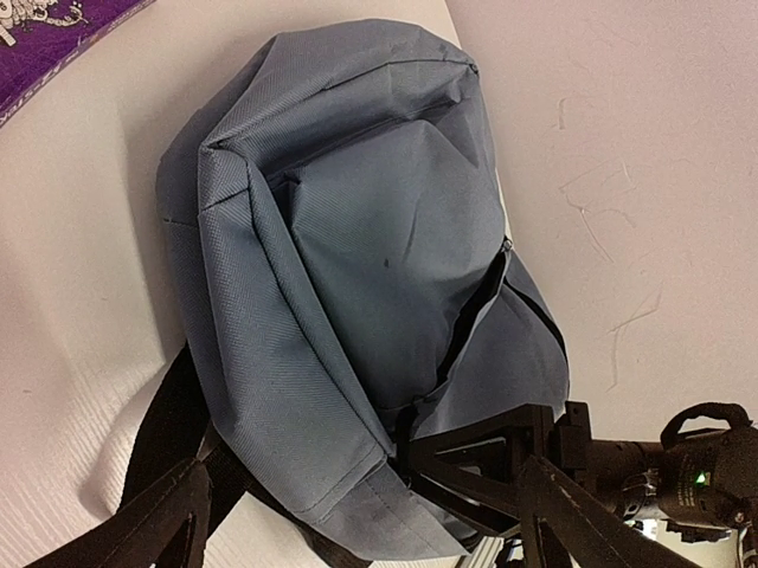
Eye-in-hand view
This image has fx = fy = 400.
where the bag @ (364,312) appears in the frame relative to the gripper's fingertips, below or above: above
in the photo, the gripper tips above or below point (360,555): above
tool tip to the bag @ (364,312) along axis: 0.118 m
